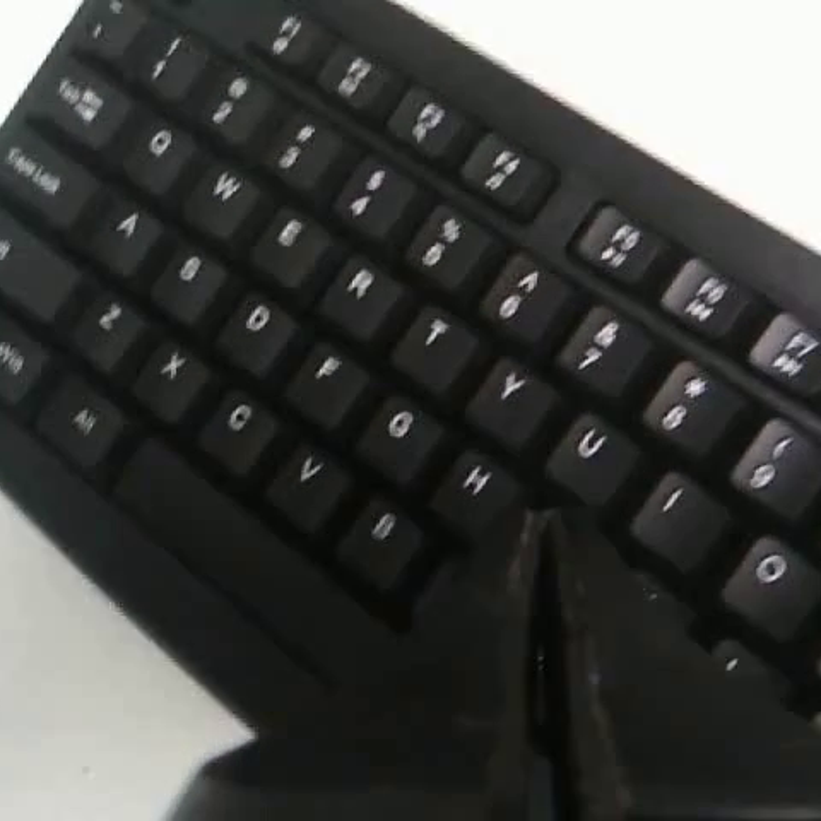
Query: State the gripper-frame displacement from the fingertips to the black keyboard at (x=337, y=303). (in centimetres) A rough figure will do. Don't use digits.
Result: four centimetres to the left / three centimetres up / seven centimetres forward
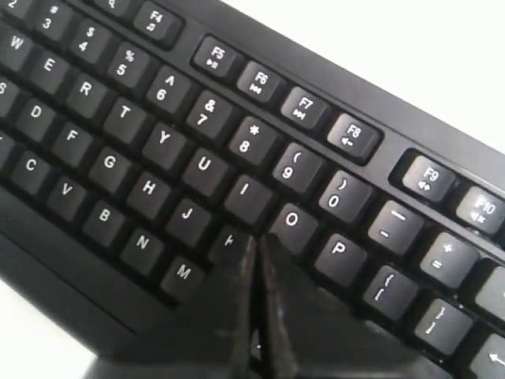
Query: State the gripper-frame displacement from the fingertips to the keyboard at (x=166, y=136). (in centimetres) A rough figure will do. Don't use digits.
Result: three centimetres to the left / four centimetres up / four centimetres forward
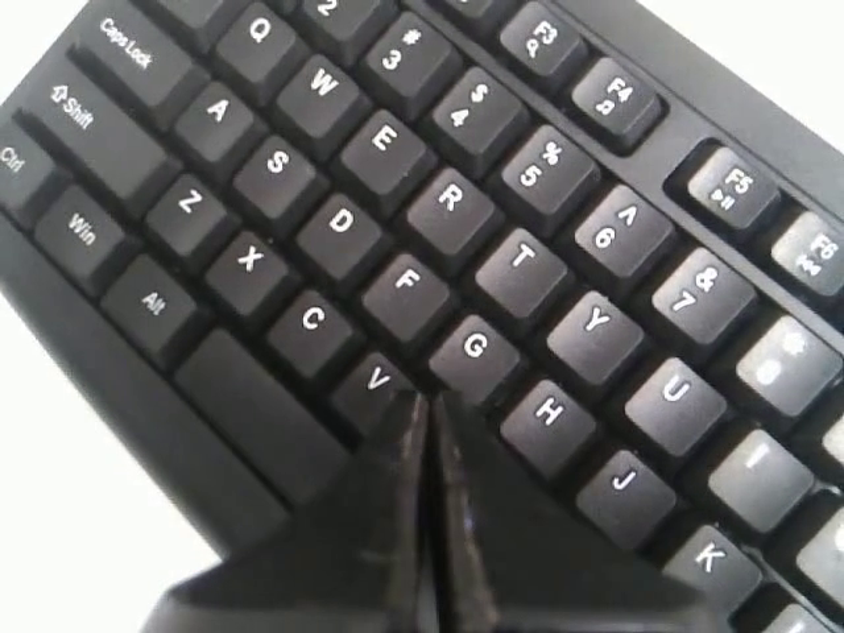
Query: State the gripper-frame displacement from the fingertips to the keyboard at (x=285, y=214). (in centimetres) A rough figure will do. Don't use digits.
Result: three centimetres to the left / four centimetres up / three centimetres forward
